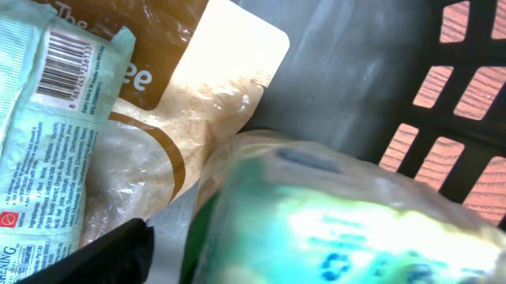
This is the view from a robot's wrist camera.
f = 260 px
### Does the end effector have to travel left to line up with the pale green pack at column 64, row 66? True or false?
True

### I need the approach-axis distance from the fingertips to the pale green pack at column 64, row 66. A rough figure will do. Say it as you would aloud.
Three centimetres

### Does the hand have to go higher or lower in its camera image to point at the pale green pack at column 64, row 66?
Up

